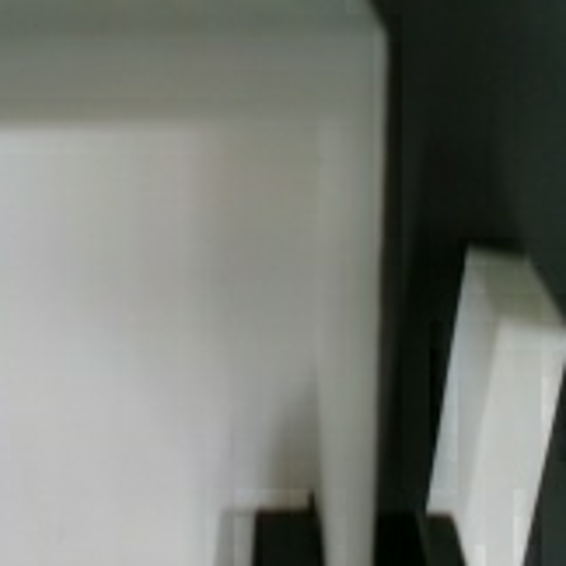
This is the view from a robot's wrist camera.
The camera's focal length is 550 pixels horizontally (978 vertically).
What depth does the camera see the surface at (438, 127) at?
=> around 17.2 cm
What depth does the camera see the surface at (421, 504) at?
=> around 20.7 cm
What depth does the camera see the surface at (448, 434) at?
=> around 19.0 cm
What depth does the camera see the surface at (476, 148) at?
=> around 17.3 cm
What depth does the camera see the surface at (518, 403) at?
=> around 16.7 cm
What depth does the camera see the surface at (564, 445) at?
=> around 20.1 cm
Please report the distance between the lens and the surface at (431, 141).
=> around 17.3 cm
